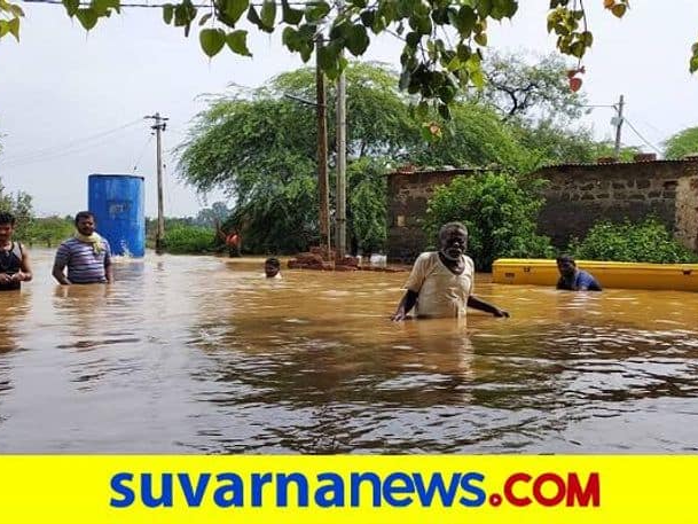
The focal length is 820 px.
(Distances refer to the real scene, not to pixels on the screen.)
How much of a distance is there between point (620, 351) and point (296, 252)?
27.5 meters

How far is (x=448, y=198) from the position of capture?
2105 cm

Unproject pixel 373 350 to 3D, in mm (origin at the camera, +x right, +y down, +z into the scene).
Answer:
(197, 721, 6682)

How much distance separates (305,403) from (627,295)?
9.51 meters

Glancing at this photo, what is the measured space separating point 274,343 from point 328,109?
90.5 ft

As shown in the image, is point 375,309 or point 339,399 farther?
point 375,309

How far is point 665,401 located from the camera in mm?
4610

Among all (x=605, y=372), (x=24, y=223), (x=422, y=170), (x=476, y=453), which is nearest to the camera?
(x=476, y=453)

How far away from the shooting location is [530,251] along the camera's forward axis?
20097mm

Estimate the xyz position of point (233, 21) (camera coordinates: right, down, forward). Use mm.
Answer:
(-405, -842, 2866)

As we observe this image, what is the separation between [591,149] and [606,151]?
1.40 meters

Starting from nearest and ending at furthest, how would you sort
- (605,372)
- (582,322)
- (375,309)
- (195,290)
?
1. (605,372)
2. (582,322)
3. (375,309)
4. (195,290)

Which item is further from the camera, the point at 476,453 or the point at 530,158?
the point at 530,158

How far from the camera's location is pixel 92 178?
92.3 feet

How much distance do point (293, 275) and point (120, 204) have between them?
11868mm

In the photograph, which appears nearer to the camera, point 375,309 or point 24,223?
point 375,309

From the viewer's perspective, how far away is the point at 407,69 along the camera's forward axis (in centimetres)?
406

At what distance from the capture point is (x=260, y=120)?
34.1m

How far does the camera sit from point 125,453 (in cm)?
349

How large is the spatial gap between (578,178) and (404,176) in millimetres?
5798

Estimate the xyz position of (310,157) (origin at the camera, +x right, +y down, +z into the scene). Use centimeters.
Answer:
(-162, -434, 3404)

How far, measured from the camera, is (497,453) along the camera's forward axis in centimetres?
350

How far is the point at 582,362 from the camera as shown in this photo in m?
6.08
